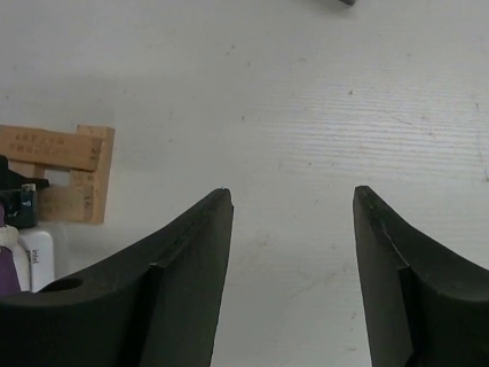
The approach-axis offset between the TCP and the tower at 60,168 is 12.6 cm.
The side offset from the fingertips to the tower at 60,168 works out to 18.6 cm left.
